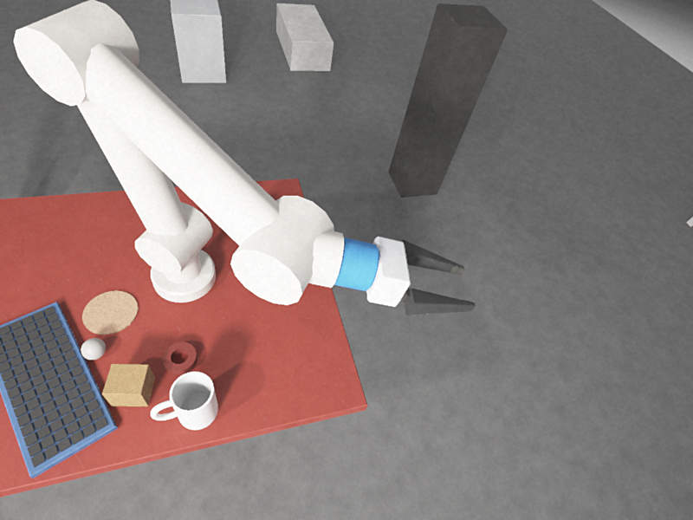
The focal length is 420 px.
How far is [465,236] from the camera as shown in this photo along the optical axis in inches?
86.53

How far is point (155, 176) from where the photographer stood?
0.701 meters

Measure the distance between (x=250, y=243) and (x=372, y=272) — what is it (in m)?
0.161

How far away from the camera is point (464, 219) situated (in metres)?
2.276

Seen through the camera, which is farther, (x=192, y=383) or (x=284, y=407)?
(x=284, y=407)

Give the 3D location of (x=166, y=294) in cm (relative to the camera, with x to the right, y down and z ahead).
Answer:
(-37.3, 7.1, 87.4)

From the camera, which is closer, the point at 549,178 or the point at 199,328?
the point at 199,328

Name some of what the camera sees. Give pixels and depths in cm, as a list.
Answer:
- keyboard (49, 389): 73.9 cm
- box (129, 385): 72.0 cm
- mug (190, 399): 77.4 cm

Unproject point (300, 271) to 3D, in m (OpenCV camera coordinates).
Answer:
(-0.056, 0.014, 0.510)

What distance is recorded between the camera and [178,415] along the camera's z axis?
706 millimetres

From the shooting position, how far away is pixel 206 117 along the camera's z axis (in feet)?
8.157

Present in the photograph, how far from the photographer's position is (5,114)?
7.345 feet

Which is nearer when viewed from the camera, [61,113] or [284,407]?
[284,407]

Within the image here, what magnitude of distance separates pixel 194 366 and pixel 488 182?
2.148 metres

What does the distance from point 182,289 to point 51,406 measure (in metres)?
0.295

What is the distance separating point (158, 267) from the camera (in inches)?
32.53

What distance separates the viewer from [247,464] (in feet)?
4.536

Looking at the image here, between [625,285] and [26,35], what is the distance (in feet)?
8.134
